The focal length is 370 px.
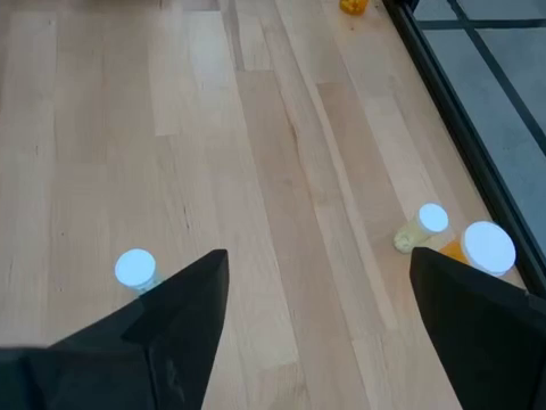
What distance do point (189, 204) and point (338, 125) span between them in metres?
0.191

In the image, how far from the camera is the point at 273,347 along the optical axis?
30.5cm

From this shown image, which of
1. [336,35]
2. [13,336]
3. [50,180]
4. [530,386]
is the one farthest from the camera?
[336,35]

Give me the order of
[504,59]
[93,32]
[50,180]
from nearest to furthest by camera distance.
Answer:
[50,180] < [93,32] < [504,59]

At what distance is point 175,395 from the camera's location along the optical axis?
68 mm

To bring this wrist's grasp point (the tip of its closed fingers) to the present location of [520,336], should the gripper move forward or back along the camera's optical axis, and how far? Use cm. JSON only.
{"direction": "back", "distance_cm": 4.4}

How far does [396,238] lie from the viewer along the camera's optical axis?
1.169ft

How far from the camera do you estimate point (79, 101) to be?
38.9 centimetres

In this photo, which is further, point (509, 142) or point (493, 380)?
point (509, 142)

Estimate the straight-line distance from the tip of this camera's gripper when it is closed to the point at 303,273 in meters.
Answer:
0.232

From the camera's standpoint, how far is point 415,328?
325 millimetres

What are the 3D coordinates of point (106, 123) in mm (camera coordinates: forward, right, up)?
(381, -170, 83)

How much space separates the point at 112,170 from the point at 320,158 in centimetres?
21.0

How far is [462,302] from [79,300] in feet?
1.000

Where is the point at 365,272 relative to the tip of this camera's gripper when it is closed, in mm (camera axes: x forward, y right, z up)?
(235, 72, -46)

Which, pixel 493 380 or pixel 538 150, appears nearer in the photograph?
pixel 493 380

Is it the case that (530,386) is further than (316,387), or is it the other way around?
(316,387)

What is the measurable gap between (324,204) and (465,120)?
213 mm

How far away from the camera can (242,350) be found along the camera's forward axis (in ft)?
0.988

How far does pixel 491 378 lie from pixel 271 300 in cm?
25.8

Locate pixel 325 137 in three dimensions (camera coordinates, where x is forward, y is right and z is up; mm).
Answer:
(408, 60, 76)

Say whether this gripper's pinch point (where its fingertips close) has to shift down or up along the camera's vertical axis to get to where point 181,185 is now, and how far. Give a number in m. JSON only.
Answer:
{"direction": "up", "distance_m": 0.038}

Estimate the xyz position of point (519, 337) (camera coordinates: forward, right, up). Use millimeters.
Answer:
(65, 46, -25)

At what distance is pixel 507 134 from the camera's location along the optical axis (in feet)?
5.394

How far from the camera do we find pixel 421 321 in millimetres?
328

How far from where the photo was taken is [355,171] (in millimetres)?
393

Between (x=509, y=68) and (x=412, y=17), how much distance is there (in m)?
1.794
